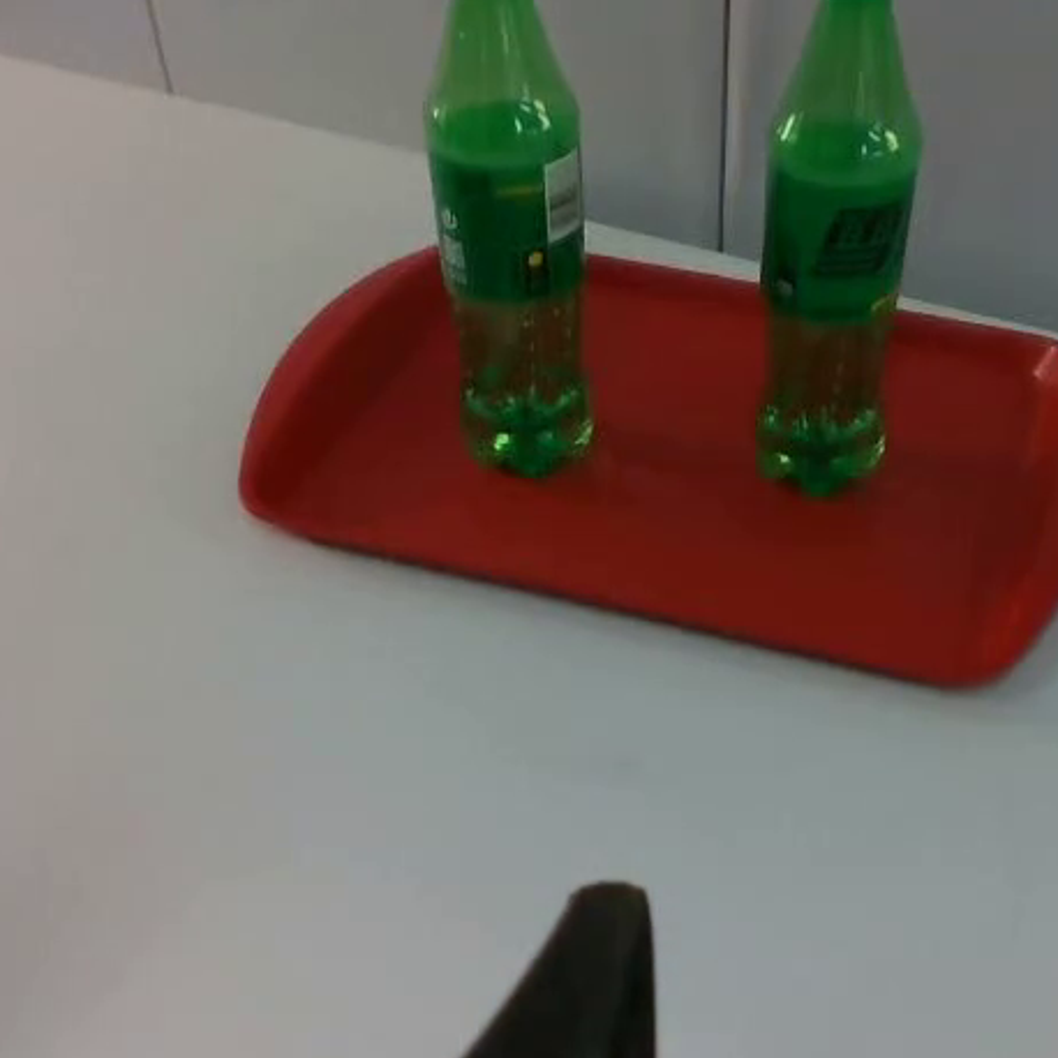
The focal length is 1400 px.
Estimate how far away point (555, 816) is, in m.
0.515
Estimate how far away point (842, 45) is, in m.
0.528
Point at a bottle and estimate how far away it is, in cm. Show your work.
Pixel: (500, 102)
Edges: (440, 239), (583, 232)
Size in pixels = √((583 - 440)² + (239 - 232)²) = 143 px
True size ≈ 5.8 cm
Distance = focal length · true size / size in pixels = 1400 · 5.8 / 143 = 56.8 cm
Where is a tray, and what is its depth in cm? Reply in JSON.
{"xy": [927, 576], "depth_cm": 61.3}
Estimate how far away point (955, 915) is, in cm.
48.8
